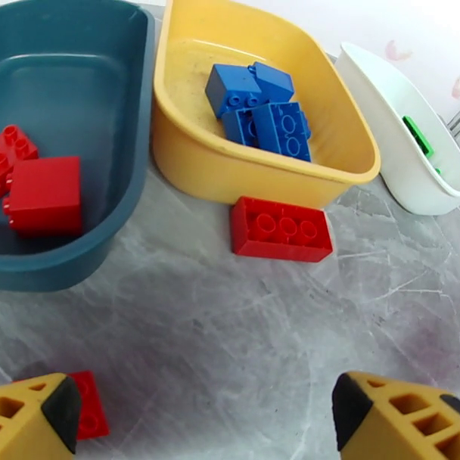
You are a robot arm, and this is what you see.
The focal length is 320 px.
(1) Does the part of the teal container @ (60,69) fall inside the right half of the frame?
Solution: no
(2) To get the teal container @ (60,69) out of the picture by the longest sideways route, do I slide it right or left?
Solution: right
